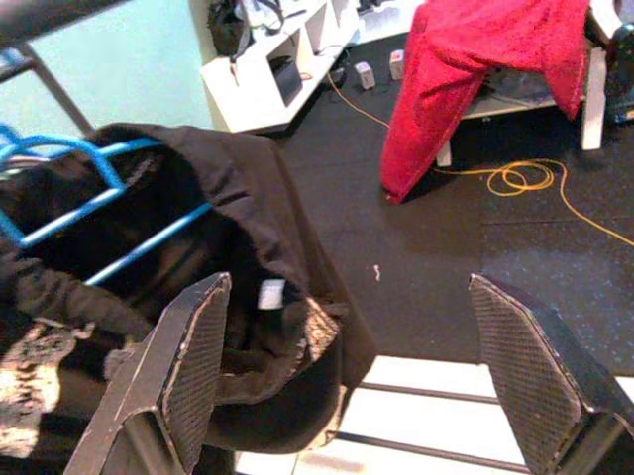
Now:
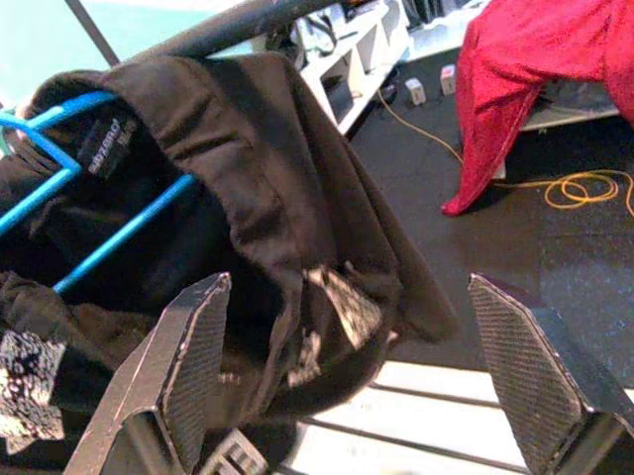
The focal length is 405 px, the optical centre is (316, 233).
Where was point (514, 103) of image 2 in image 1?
[459, 90]
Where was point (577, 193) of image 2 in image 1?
[516, 181]
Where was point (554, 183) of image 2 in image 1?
[496, 171]
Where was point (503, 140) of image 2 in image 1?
[448, 126]
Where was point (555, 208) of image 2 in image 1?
[496, 195]
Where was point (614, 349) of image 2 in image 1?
hidden
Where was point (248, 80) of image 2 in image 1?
moved
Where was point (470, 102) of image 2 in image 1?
[417, 88]
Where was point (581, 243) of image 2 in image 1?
[519, 231]
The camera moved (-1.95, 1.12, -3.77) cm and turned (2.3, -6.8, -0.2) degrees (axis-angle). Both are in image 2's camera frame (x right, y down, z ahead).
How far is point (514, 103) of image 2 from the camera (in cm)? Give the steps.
Same point in image 1: (459, 90)
Lens distortion: small
With the camera's turn undone = (459, 90) rotated by (-2.3, 6.8, 0.2) degrees = (514, 102)
Shift in y = 102 - 103 = -1 px, too small to triangulate
Depth by eye ≈ 106.5 cm
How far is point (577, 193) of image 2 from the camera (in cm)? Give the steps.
Same point in image 1: (516, 181)
Lens distortion: small
With the camera's turn undone = (516, 181) rotated by (-2.3, 6.8, 0.2) degrees = (579, 195)
Shift in x = 579 - 577 = 2 px, too small to triangulate
Depth by eye ≈ 120.8 cm
